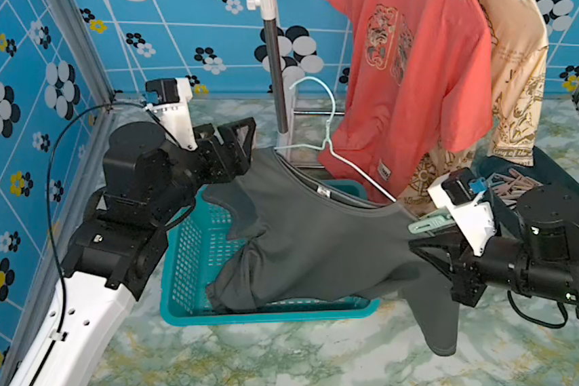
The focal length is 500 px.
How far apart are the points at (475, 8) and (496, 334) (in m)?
0.564
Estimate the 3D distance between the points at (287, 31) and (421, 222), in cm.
65.6
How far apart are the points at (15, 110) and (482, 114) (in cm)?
80.6
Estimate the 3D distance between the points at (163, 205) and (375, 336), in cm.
49.2
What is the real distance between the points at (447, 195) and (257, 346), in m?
0.485
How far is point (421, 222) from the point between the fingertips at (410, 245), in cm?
4.7
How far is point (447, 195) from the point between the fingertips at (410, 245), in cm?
11.8
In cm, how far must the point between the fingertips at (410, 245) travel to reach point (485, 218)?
12.2
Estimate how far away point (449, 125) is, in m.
0.738
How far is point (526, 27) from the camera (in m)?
0.653
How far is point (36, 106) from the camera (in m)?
0.983
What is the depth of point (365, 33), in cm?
92.0
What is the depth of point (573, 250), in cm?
46.9
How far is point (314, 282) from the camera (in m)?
0.801
